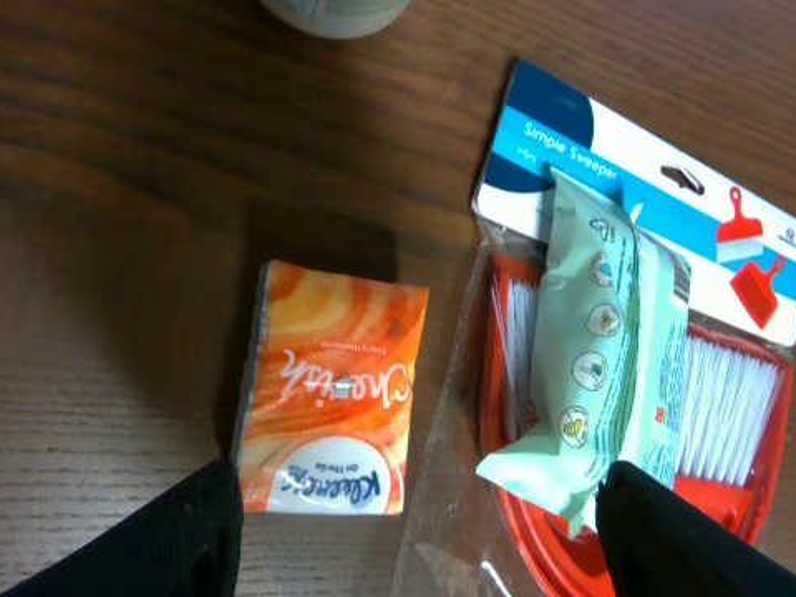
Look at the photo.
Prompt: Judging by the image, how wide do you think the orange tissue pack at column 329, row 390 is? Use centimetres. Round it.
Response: 5 centimetres

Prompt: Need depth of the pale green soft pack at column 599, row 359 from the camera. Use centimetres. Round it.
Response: Estimated at 18 centimetres.

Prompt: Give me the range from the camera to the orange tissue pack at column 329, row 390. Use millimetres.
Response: Close to 160 millimetres.

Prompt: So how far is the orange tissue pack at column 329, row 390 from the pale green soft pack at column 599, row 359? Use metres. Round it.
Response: Just about 0.09 metres.

